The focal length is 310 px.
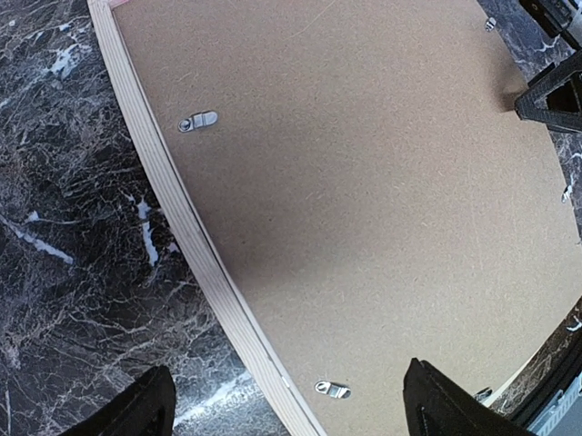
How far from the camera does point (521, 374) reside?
23.5 cm

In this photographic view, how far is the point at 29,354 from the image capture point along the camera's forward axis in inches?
5.78

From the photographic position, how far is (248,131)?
0.182 metres

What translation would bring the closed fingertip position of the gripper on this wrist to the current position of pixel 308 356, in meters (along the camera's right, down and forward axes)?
(0.013, 0.030, 0.086)

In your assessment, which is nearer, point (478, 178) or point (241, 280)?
point (241, 280)

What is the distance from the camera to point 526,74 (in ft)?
0.883

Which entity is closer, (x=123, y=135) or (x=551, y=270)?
(x=123, y=135)

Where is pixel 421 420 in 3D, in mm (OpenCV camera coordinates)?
(44, 63, 77)

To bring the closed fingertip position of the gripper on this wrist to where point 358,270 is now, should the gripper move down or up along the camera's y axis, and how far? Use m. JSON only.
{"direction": "up", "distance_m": 0.022}

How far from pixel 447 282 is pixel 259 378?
144mm

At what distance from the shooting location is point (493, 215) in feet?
0.700

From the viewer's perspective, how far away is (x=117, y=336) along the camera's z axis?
16.3 cm

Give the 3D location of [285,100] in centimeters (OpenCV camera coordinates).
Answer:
(0.2, -7.5, 18.8)

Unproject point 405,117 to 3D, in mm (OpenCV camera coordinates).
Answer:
(87, -72, 202)

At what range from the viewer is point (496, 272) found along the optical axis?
21.1 centimetres

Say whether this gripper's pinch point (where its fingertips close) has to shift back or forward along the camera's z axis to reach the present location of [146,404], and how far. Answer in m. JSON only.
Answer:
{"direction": "back", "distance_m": 0.020}

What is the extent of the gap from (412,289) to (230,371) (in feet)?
0.427

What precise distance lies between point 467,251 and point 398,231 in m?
0.065

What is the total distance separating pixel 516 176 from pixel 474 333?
143 millimetres

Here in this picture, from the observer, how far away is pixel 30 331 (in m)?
0.149

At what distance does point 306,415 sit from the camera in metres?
0.175

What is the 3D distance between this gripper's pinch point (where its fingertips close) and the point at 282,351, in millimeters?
86

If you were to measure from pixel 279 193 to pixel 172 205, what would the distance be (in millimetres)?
62

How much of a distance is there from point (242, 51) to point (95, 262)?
0.162m

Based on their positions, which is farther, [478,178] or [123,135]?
[478,178]
